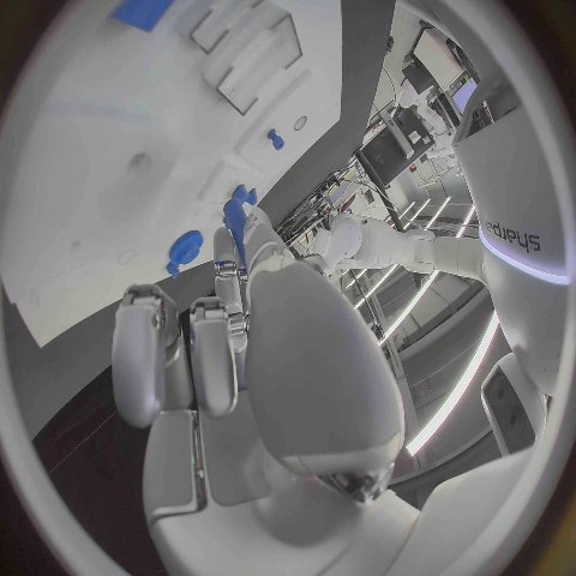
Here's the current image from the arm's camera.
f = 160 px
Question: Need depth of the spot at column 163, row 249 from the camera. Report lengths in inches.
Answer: 7.8 in.

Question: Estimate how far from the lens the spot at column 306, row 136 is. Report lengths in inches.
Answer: 8.8 in.

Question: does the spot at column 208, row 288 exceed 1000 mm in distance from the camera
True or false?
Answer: False.

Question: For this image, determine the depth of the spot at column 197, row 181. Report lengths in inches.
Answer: 6.1 in.

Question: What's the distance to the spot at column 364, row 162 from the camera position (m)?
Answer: 0.508 m.

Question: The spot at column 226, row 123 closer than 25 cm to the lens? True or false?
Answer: True.

